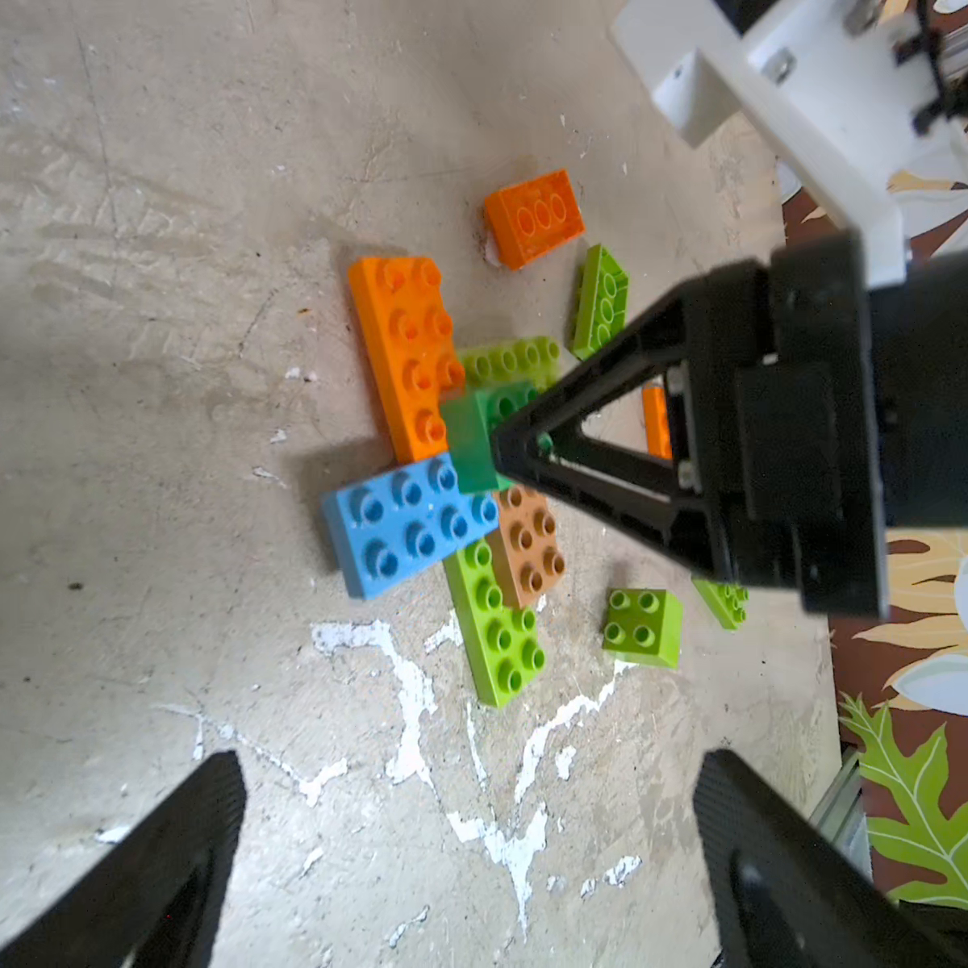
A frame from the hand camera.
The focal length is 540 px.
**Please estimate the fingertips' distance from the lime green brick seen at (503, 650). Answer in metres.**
0.116 metres

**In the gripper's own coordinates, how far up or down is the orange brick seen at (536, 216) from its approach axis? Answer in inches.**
Up 2.9 inches

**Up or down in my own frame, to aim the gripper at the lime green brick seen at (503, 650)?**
Down

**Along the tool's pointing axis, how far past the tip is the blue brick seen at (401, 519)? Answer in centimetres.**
8.6 centimetres

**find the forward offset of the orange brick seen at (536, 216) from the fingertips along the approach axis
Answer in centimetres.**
21.8 centimetres

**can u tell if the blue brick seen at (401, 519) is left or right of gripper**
Left

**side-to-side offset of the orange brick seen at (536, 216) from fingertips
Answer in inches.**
Right 1.1 inches

